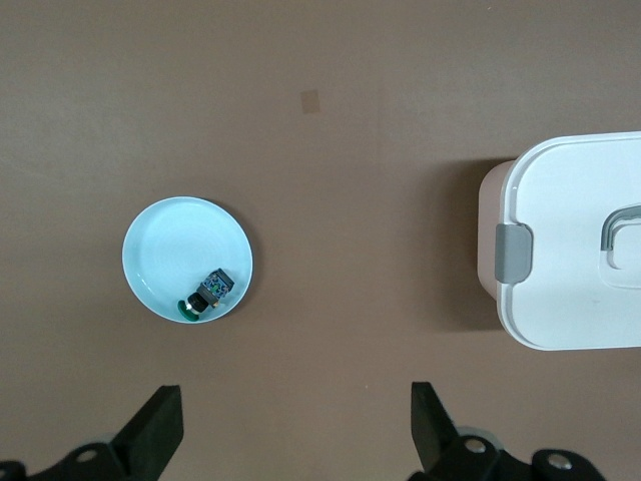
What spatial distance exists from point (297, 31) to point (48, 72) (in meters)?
0.341

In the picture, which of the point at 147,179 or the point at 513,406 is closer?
the point at 147,179

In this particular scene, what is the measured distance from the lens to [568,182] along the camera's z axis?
1.278ft

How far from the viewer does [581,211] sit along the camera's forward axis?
39.4cm

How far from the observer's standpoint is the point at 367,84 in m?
0.522

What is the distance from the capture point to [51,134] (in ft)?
1.752

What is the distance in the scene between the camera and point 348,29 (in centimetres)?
50.9

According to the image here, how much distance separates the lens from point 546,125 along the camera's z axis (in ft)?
1.745

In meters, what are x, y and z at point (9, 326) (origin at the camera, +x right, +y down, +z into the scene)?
(-0.479, 0.124, 0.586)

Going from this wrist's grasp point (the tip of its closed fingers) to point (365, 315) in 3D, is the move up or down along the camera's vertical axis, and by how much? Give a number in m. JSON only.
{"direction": "down", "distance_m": 0.044}

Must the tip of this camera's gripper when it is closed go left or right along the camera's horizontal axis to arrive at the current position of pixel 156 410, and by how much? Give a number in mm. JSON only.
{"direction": "left", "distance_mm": 45}

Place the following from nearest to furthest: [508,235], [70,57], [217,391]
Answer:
[508,235]
[70,57]
[217,391]

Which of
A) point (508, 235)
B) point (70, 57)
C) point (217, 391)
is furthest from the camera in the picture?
point (217, 391)

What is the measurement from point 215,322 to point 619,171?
53.7 centimetres

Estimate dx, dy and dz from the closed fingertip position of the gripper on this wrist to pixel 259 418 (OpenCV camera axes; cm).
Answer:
(-9.2, 21.5, 45.2)

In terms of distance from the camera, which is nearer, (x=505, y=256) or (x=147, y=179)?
(x=505, y=256)

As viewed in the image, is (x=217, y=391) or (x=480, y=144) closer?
(x=480, y=144)

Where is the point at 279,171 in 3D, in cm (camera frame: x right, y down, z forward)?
(-6.1, -10.2, 54.4)

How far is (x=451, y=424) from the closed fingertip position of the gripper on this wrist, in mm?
68

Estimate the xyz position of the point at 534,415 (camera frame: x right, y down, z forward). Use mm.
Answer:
(336, 273, 615)

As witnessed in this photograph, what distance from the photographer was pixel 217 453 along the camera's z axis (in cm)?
62.9

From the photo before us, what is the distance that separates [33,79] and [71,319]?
342 mm

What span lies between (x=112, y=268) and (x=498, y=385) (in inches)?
24.24

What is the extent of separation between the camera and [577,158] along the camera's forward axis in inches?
15.15

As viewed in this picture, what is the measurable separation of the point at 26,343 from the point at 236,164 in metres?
0.430

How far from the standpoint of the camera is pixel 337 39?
511 millimetres

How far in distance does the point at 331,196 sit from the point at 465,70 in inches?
9.74
